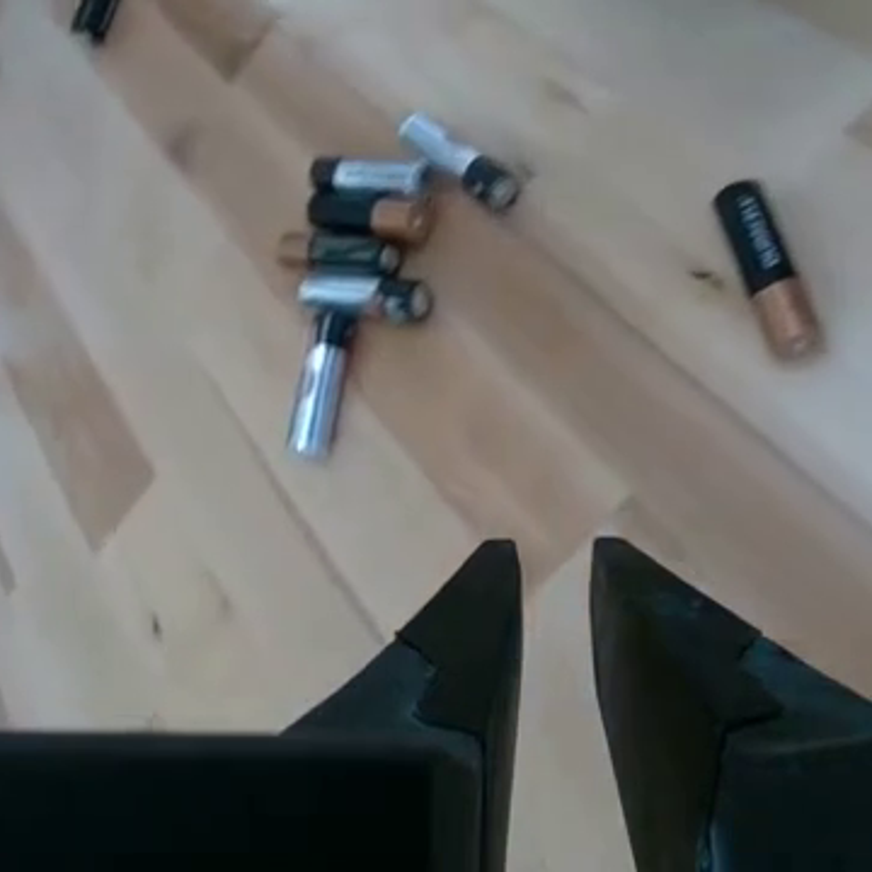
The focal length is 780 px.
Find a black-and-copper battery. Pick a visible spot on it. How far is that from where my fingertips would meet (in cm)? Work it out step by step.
Where the fingertips would meet: pixel (549, 578), depth ≈ 10.9 cm
Black-and-copper battery: pixel (778, 291), depth ≈ 19.9 cm
Forward = object depth − fingertip depth = 19.9 − 10.9 = 9.0 cm
Right of the fingertips ≈ 6.7 cm
Down from the fingertips ≈ -5.8 cm
Total distance = √(forward² + right² + down²) = √(9.0² + 6.7² + (-5.8)²) = 12.6 cm
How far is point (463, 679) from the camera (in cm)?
6.7
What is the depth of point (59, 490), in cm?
34.3
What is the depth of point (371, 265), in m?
0.266
